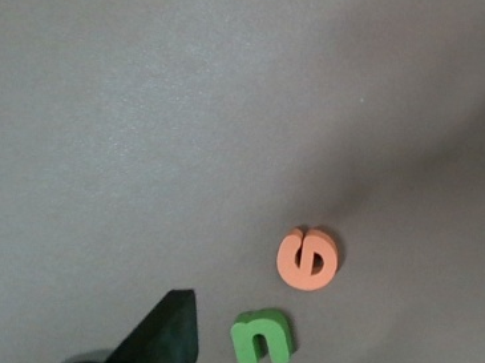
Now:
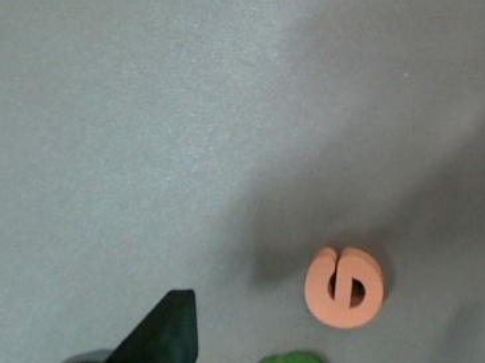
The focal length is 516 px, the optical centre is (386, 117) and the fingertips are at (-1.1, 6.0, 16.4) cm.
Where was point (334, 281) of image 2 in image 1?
[300, 253]
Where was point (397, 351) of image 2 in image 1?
[347, 310]
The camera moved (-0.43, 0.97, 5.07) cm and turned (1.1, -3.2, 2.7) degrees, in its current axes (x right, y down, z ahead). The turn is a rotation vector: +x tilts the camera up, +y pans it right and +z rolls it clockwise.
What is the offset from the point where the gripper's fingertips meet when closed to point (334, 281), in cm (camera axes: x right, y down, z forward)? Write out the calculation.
Same point in image 1: (300, 253)
Lens distortion: small
Corrected for the turn = (300, 253) rotated by (-1.1, 3.2, -2.7) degrees = (336, 266)
Disparity in y = 266 - 281 = -15 px
Pixels from centre = 266 - 117 = 149 px
Depth = (focal length × move down - pixels from centre × move ahead) / disparity = (516 × 0.97 - 149 × 5.07) / (-15) = (500.52 - 755.43) / (-15) = -254.91 / (-15) = 17.0 cm
Right of the camera = (x - centre x) × depth / focal length = (334 - 386) × 17.0 / 516 = -1.7 cm
Down from the camera = (y - centre y) × depth / focal length = (281 - 117) × 17.0 / 516 = 5.4 cm
Offset = (right, down, depth) - fingertips = (-1.7, 5.4, 17.0) - (-1.1, 6.0, 16.4) = (-0.6, -0.6, 0.6) cm
Between the fingers? maybe
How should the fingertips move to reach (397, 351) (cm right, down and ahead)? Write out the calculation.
Same point in image 1: (347, 310)
Lens distortion: small
Corrected for the turn = (347, 310) rotated by (-1.1, 3.2, -2.7) degrees = (385, 322)
Disparity in y = 322 - 351 = -29 px
Pixels from centre = 322 - 117 = 205 px
Depth = (focal length × move down - pixels from centre × move ahead) / disparity = (516 × 0.97 - 205 × 5.07) / (-29) = (500.52 - 1039.35) / (-29) = -538.83 / (-29) = 18.6 cm
Right of the camera = (x - centre x) × depth / focal length = (397 - 386) × 18.6 / 516 = 0.4 cm
Down from the camera = (y - centre y) × depth / focal length = (351 - 117) × 18.6 / 516 = 8.4 cm
Offset = (right, down, depth) - fingertips = (0.4, 8.4, 18.6) - (-1.1, 6.0, 16.4) = (1.5, 2.4, 2.2) cm
Between the fingers? no
